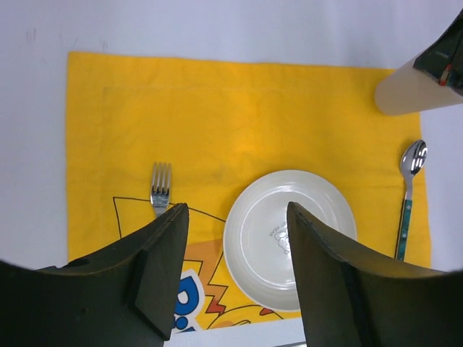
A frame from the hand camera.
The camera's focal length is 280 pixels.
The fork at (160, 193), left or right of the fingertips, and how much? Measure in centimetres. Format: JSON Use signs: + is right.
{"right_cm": -10.5}
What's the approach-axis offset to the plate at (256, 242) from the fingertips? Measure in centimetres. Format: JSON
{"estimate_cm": 10.7}
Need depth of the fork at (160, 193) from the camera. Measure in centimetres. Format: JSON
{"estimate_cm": 38.6}
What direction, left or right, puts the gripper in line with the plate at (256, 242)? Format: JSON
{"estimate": "right"}
